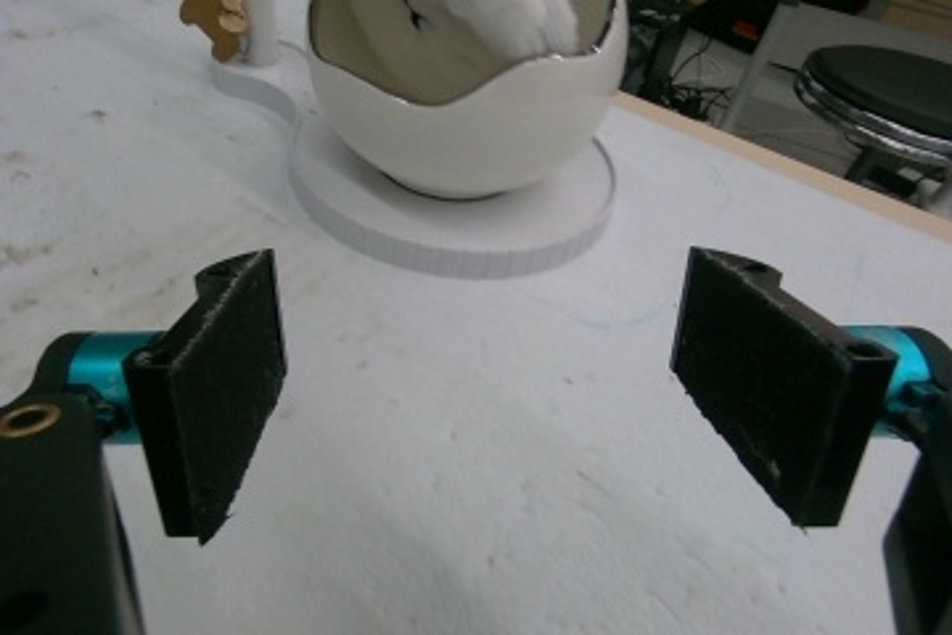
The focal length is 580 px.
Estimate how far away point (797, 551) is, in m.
0.176
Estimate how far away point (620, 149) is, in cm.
34.4
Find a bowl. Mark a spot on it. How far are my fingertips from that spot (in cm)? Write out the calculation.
Where the fingertips would meet: pixel (478, 361), depth ≈ 11.2 cm
Bowl: pixel (466, 120), depth ≈ 20.6 cm
Forward = object depth − fingertip depth = 20.6 − 11.2 = 9.4 cm
Right of the fingertips ≈ 0.4 cm
Down from the fingertips ≈ -8.0 cm
Distance = √(forward² + right² + down²) = √(9.4² + 0.4² + (-8.0)²) = 12.3 cm
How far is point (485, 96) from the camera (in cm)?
19.9
